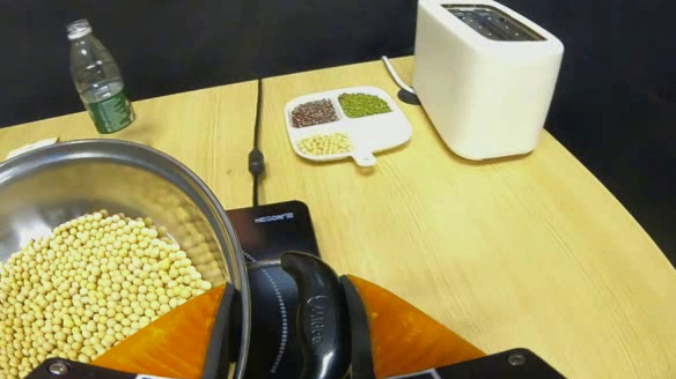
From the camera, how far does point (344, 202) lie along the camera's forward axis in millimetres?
367

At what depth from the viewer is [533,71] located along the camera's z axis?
0.31 metres

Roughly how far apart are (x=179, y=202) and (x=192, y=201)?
0.02 m

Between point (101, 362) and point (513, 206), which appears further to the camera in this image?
point (513, 206)

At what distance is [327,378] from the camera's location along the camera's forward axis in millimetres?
99

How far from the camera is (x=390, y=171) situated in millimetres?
394

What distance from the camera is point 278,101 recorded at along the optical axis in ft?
1.69

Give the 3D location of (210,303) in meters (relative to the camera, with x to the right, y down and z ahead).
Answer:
(-0.045, 0.050, 0.125)

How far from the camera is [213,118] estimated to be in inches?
19.72

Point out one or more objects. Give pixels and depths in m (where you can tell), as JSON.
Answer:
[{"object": "white toaster", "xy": [486, 72], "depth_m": 0.312}, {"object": "cable", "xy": [256, 154]}, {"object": "black induction cooktop", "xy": [278, 227], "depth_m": 0.288}]

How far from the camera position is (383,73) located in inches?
21.76

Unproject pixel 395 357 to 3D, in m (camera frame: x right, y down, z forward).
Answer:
(0.017, 0.054, 0.093)

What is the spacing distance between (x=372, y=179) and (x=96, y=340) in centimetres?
30.3

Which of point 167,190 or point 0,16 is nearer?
point 167,190

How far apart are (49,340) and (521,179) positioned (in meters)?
0.44

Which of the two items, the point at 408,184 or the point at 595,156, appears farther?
the point at 595,156

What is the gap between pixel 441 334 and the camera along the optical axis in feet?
0.34

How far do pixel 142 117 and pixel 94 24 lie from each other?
218 millimetres
